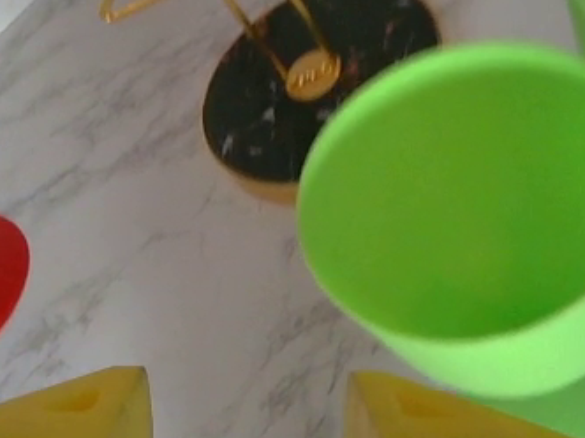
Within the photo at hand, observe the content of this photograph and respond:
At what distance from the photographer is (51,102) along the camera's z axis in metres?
0.55

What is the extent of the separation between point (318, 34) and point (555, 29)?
13.3 centimetres

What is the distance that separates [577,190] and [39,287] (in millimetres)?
370

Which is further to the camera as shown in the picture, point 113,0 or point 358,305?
point 113,0

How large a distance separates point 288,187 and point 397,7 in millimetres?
127

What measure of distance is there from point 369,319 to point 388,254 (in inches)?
1.58

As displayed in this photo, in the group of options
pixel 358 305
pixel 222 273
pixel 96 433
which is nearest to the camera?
pixel 96 433

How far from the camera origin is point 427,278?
206mm

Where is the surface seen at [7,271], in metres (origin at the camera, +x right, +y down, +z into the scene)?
(-0.095, 0.018, 0.225)

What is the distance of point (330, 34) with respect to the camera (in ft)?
1.38

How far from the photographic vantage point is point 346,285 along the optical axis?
0.18m

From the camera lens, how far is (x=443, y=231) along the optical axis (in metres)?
0.21

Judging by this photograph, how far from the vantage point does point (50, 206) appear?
1.612ft

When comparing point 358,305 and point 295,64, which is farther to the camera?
point 295,64

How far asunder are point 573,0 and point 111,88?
0.41 metres

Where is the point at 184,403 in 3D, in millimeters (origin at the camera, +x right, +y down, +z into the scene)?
(-58, 98, 367)

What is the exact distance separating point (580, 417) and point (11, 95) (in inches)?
19.86

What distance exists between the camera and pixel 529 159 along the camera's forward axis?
0.626ft

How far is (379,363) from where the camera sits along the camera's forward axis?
333 millimetres

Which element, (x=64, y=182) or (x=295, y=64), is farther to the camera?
(x=64, y=182)

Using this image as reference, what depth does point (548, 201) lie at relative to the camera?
0.19 meters

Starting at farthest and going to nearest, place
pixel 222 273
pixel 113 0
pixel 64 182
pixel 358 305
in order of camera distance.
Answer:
pixel 113 0
pixel 64 182
pixel 222 273
pixel 358 305

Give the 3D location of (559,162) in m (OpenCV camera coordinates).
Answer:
(0.070, -0.015, 0.185)
